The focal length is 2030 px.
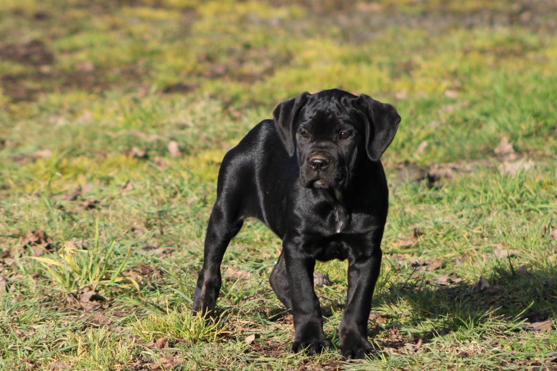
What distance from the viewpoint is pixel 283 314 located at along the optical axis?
1042cm

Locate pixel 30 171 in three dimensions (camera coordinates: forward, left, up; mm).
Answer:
(14586, 1783, 99)

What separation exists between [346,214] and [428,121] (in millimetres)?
7502

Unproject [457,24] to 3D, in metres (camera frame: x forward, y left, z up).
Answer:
(21.77, -1.91, 1.72)

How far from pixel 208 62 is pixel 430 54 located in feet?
7.20

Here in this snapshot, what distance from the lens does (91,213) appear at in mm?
13204

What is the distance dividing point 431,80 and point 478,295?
7.24 meters

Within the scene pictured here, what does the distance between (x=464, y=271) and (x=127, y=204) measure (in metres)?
2.89

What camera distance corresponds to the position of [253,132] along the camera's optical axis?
1016 centimetres

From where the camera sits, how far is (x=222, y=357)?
30.8 ft

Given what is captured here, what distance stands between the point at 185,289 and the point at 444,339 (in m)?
1.85

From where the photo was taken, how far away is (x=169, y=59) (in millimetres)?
19887

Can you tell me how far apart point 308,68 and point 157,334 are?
955cm

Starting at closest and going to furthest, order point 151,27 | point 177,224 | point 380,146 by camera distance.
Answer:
point 380,146 → point 177,224 → point 151,27

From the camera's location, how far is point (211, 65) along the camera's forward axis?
19.9m

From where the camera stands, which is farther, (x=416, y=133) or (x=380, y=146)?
(x=416, y=133)

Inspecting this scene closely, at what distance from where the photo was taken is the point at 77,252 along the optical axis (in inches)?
446

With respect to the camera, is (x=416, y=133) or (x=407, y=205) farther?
(x=416, y=133)

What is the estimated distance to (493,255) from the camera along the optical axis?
1170 centimetres

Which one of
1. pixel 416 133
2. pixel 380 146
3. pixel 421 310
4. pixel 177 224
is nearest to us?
pixel 380 146

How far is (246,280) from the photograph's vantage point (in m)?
11.3

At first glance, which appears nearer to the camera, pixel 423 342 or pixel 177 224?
pixel 423 342

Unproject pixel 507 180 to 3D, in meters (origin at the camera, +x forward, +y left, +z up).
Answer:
(13.44, -1.51, 0.03)
